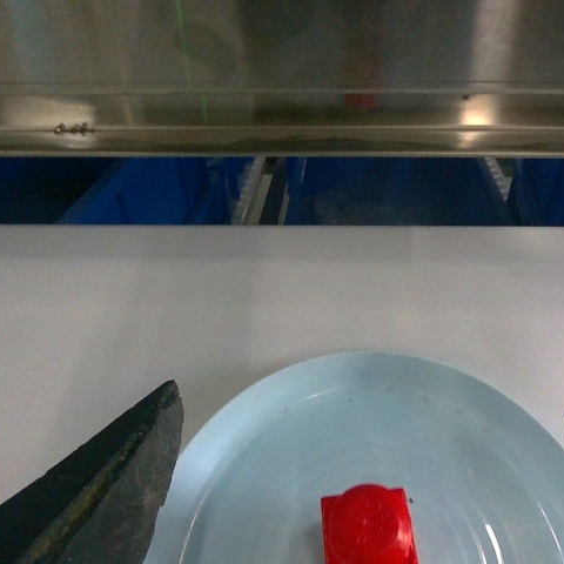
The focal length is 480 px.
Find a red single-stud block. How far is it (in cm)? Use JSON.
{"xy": [370, 532], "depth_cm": 14.3}
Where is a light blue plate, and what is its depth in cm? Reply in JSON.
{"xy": [338, 424], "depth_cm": 22.3}
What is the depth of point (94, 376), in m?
0.25
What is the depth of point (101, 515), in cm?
7.1
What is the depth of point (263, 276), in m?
0.29
